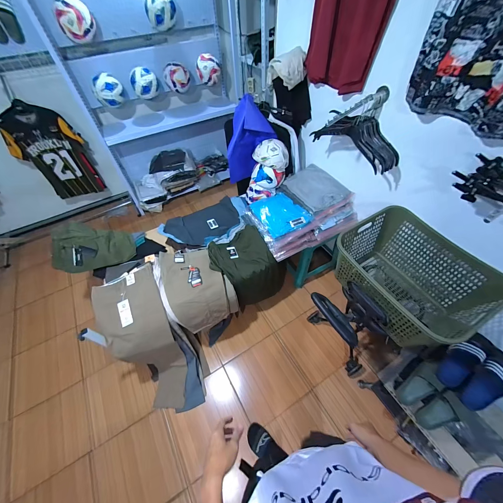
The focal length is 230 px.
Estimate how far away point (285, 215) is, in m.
1.339
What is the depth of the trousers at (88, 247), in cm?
131.5
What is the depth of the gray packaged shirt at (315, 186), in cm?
136.4
